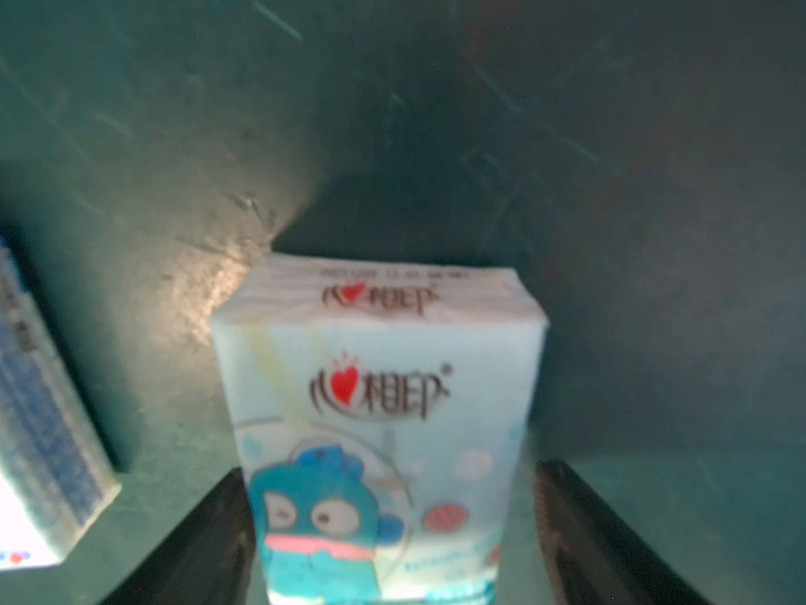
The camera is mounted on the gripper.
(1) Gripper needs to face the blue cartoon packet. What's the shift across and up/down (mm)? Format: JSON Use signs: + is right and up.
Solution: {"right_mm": -3, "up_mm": 39}
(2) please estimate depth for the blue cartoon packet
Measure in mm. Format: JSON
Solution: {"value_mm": 64}
